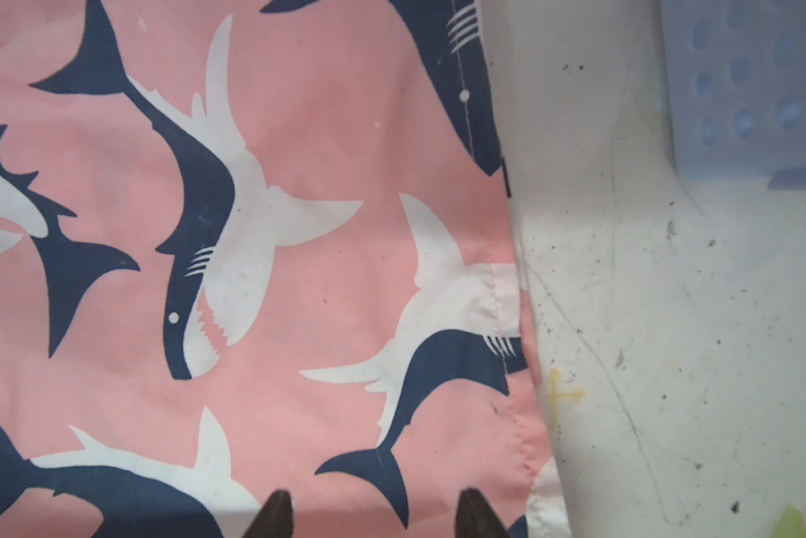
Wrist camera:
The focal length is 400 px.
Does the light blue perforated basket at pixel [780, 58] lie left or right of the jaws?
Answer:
right
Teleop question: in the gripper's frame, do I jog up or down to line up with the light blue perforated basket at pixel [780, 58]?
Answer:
up
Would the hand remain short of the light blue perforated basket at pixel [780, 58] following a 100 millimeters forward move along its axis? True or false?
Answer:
false
